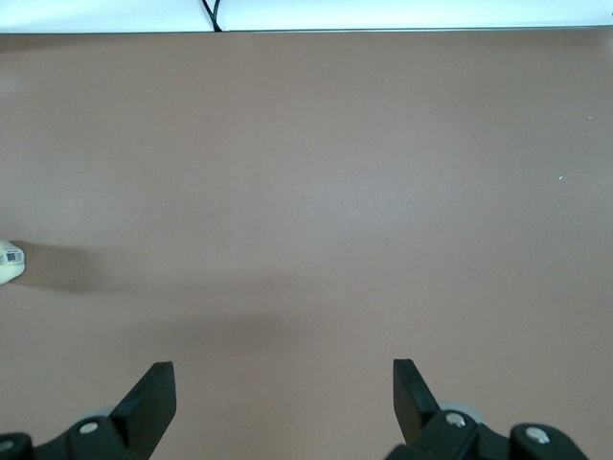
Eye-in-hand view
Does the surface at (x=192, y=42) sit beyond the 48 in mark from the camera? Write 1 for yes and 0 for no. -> 0
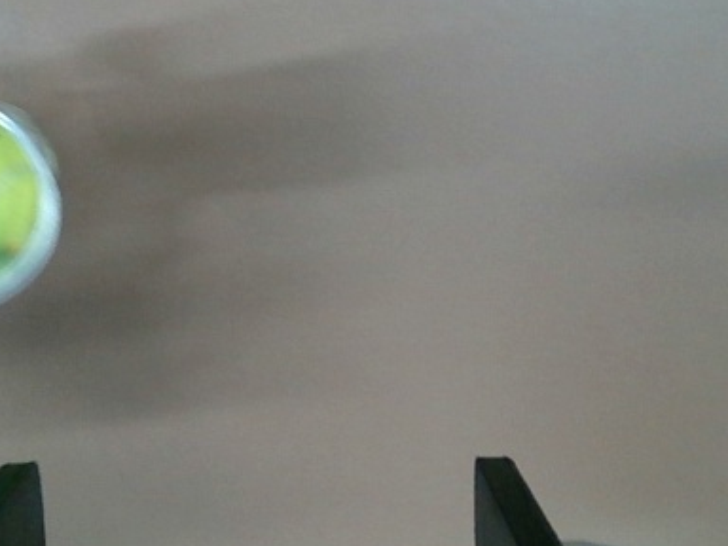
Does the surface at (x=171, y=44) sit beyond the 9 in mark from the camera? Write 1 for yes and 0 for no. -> 1
